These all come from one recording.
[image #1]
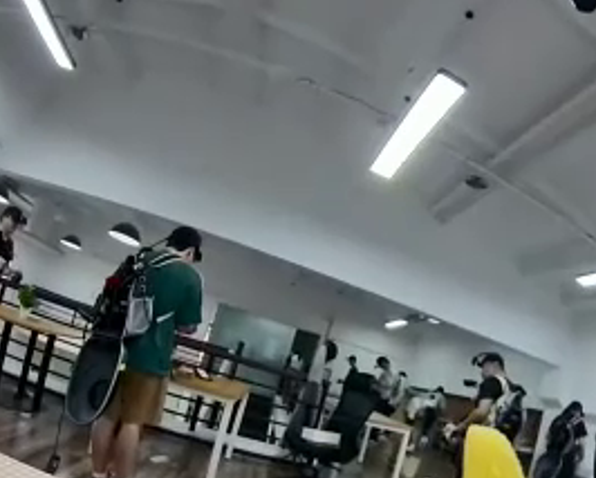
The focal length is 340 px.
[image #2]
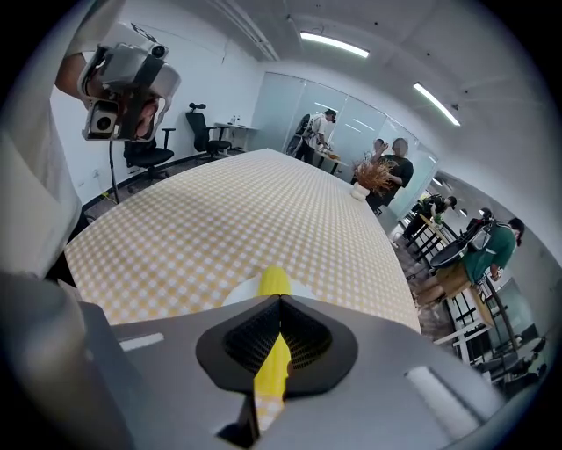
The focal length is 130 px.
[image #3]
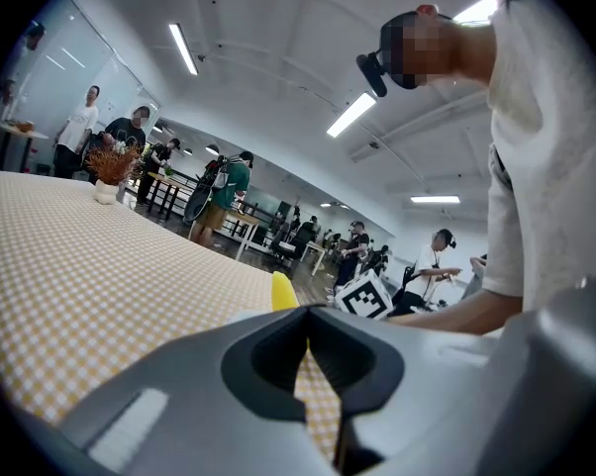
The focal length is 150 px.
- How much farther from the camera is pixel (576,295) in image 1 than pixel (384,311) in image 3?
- 3.6 m
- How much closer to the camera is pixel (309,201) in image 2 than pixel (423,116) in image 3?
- 1.0 m
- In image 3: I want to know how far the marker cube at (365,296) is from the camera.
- 0.2 m
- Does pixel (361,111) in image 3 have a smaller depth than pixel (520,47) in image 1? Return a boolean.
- true
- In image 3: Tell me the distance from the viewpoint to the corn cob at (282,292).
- 0.3 m
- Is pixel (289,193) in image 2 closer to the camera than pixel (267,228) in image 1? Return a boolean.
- true
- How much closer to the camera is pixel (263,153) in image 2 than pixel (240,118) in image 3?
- 2.1 m
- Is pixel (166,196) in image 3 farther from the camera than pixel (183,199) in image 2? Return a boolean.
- true
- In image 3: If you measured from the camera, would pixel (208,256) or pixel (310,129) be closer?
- pixel (208,256)
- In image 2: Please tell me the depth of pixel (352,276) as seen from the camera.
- 0.3 m
